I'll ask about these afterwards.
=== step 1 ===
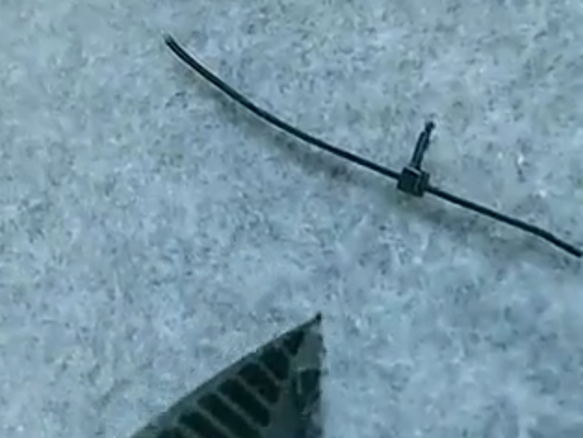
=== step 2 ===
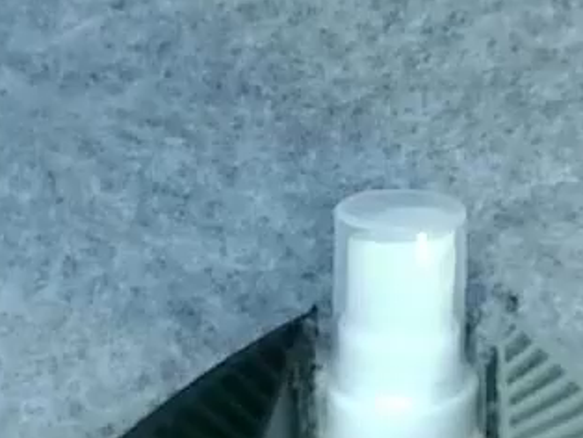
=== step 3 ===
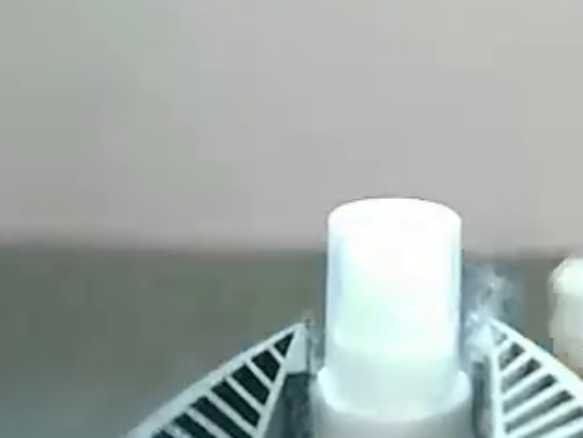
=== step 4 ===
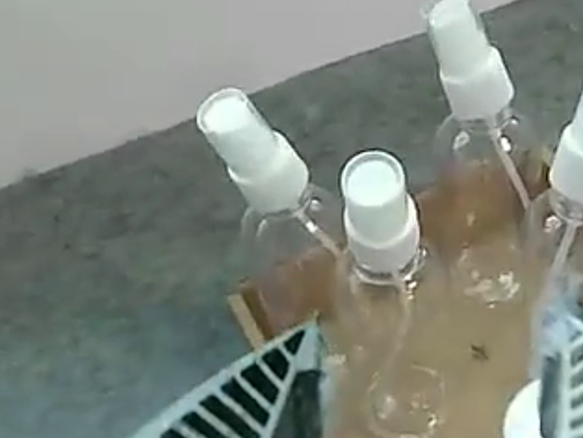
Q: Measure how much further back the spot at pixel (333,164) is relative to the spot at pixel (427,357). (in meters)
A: 0.09 m
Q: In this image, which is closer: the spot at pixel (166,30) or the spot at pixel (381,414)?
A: the spot at pixel (381,414)
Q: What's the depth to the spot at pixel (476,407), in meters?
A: 0.32 m
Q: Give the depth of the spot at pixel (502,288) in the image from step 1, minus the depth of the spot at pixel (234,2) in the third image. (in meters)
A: -0.31 m
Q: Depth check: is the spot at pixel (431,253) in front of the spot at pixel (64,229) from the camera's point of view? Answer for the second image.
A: yes
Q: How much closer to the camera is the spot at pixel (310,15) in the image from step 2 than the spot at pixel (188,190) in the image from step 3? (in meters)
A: 0.43 m
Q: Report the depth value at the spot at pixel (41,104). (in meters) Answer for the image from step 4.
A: 0.46 m
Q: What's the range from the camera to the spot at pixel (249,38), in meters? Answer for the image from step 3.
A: 0.47 m
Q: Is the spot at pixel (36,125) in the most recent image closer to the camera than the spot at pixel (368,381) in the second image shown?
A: no
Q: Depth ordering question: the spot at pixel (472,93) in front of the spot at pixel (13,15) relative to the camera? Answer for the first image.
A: yes
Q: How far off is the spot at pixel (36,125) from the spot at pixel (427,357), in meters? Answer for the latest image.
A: 0.26 m
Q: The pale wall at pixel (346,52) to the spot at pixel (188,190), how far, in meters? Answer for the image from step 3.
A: 0.14 m
